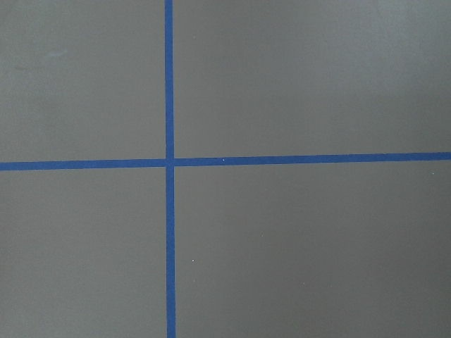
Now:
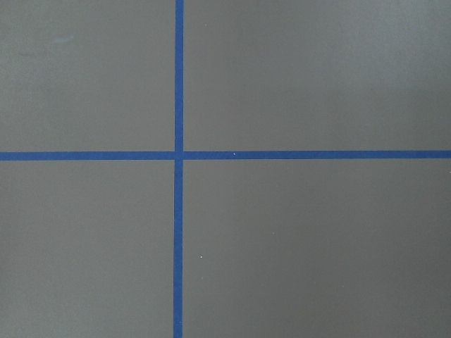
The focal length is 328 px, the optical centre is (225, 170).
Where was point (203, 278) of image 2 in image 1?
[195, 281]
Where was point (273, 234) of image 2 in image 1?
[263, 236]
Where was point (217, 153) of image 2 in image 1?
[207, 160]
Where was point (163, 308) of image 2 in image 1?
[157, 311]
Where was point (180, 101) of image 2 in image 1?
[171, 110]
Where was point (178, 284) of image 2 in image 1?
[171, 288]
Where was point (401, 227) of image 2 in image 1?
[386, 228]
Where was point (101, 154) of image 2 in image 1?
[95, 163]
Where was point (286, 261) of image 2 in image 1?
[275, 263]
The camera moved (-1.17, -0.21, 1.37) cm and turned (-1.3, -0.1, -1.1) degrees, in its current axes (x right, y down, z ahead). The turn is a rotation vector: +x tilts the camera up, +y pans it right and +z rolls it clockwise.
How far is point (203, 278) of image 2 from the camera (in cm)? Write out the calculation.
In image 1: (195, 281)
Lens distortion: small
With the camera's turn undone = (195, 281) rotated by (1.3, 0.1, 1.1) degrees = (194, 272)
Parallax in x = 194 - 203 = -9 px, too small to triangulate
Depth ≈ 37.2 cm
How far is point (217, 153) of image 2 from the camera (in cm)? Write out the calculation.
In image 1: (207, 160)
Lens distortion: small
With the camera's turn undone = (207, 160) rotated by (1.3, 0.1, 1.1) degrees = (208, 152)
Parallax in x = 208 - 217 = -9 px, too small to triangulate
Depth ≈ 38.5 cm
